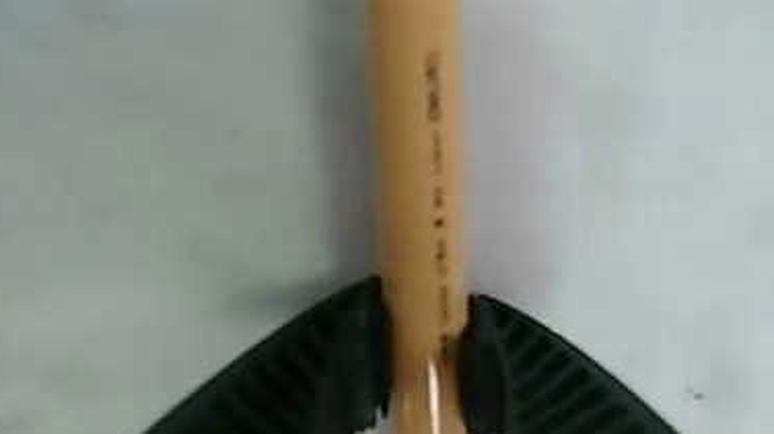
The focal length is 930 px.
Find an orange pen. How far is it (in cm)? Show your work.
Location: (416, 122)
Edge pixels: (379, 256), (463, 253)
Size in pixels = sqrt((463 - 379)^2 + (256 - 253)^2) = 84 px
Actual size ≈ 1.2 cm
Distance = focal length * actual size / size in pixels = 930 * 1.2 / 84 = 13.3 cm
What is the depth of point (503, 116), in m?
0.129
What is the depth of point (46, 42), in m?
0.120
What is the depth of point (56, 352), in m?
0.132
